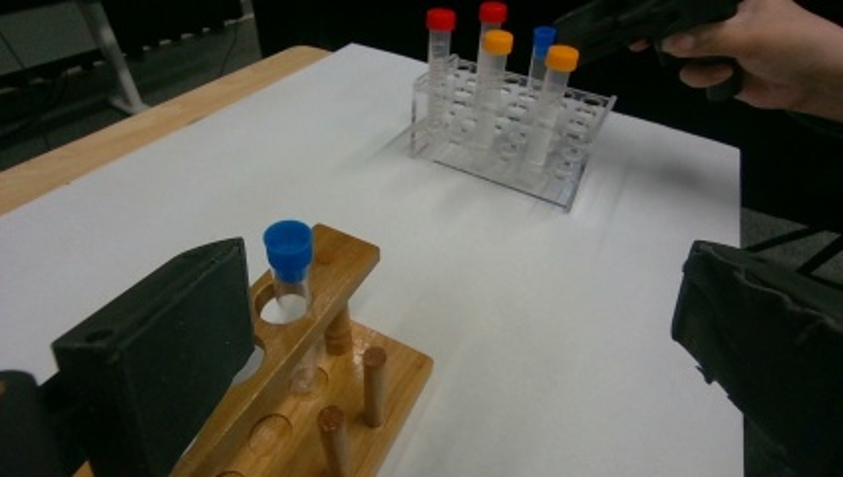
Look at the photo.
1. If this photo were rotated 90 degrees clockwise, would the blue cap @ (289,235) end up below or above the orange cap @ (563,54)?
above
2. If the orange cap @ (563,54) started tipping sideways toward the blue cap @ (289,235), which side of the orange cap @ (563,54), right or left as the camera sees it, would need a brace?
left
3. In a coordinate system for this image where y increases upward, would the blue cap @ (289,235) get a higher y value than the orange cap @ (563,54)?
no
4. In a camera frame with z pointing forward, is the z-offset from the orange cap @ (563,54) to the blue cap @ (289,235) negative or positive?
negative
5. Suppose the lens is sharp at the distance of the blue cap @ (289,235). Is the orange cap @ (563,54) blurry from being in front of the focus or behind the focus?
behind the focus
